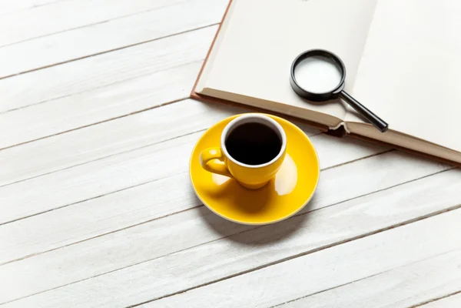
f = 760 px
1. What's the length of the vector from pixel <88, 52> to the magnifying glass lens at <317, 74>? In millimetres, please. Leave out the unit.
242
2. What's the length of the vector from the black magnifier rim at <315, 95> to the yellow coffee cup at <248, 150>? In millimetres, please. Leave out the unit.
93
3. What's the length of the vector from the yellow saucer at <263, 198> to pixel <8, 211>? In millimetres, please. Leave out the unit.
243
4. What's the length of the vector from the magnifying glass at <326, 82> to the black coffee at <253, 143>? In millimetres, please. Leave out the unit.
111
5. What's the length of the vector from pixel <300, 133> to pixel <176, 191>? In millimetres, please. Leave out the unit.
129
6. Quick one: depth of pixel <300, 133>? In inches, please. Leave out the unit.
28.3
